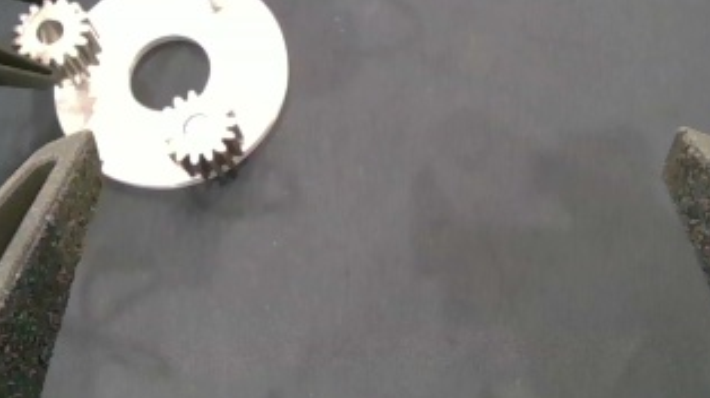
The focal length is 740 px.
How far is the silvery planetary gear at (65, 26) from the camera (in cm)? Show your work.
Real span ≈ 3.7 cm
Edge pixels: (48, 64), (76, 5)
Span in the image = √((76 - 48)² + (64 - 5)²) = 65 px
Distance from the camera = focal length · real span / span in the image = 740 · 3.7 / 65 = 42.1 cm
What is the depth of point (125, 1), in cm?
44.2
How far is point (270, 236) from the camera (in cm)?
39.5
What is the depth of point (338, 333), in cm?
37.5
